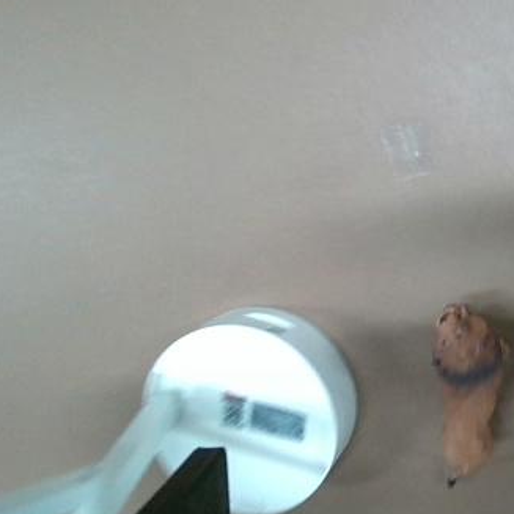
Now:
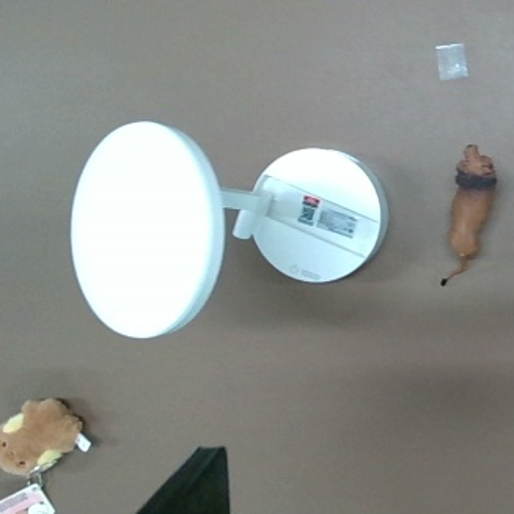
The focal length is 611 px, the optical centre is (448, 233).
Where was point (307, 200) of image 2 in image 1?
[227, 396]
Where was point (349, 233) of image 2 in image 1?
[299, 434]
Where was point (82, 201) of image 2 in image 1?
out of view
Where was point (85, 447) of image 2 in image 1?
out of view
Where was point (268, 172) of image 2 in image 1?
[157, 369]
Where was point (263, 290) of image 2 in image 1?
hidden
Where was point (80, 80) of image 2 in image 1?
out of view
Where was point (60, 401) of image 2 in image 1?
out of view
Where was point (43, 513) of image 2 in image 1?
out of view
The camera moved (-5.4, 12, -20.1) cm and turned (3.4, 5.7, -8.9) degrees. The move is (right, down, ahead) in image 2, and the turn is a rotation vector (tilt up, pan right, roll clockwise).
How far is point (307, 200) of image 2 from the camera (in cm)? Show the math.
Match in image 1: (227, 396)
Lens distortion: small
With the camera's turn undone = (227, 396) rotated by (-3.4, -5.7, 8.9) degrees = (124, 400)
Disparity in y = 400 − 200 = 200 px
Pixels from centre = 400 − 233 = 167 px
Depth = (focal length × move down − pixels from centre × move ahead) ÷ disparity = (611 × 12 − 167 × (-20.1)) ÷ 200 = (7332 − (-3356.7)) ÷ 200 = 10688.7 ÷ 200 = 53.4 cm
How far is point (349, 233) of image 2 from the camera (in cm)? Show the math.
Match in image 1: (299, 434)
Lens distortion: small
With the camera's turn undone = (299, 434) rotated by (-3.4, -5.7, 8.9) degrees = (195, 450)
Disparity in y = 450 − 233 = 217 px
Pixels from centre = 450 − 233 = 217 px
Depth = (focal length × move down − pixels from centre × move ahead) ÷ disparity = (611 × 12 − 217 × (-20.1)) ÷ 217 = (7332 − (-4361.7)) ÷ 217 = 11693.7 ÷ 217 = 53.9 cm
